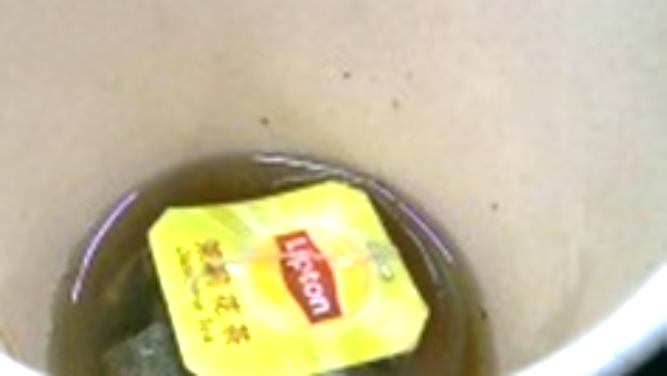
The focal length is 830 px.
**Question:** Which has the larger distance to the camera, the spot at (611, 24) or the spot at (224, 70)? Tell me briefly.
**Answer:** the spot at (224, 70)

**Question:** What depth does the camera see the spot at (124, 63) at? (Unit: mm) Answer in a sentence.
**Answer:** It's roughly 108 millimetres from the lens.

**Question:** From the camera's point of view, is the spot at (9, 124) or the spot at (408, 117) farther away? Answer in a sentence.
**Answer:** The spot at (408, 117) is further away.

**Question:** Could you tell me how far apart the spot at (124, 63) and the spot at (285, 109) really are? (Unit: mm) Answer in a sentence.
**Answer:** I get 27 millimetres.

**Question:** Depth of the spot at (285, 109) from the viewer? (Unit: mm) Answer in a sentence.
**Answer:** The camera is 125 millimetres from the spot at (285, 109).

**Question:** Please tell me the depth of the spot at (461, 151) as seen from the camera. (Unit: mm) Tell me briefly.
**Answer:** 109 millimetres from the camera.

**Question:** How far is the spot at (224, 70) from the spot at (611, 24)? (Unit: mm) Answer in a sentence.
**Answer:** It's about 54 millimetres.

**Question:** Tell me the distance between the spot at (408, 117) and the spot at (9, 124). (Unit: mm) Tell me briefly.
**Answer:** ~53 millimetres

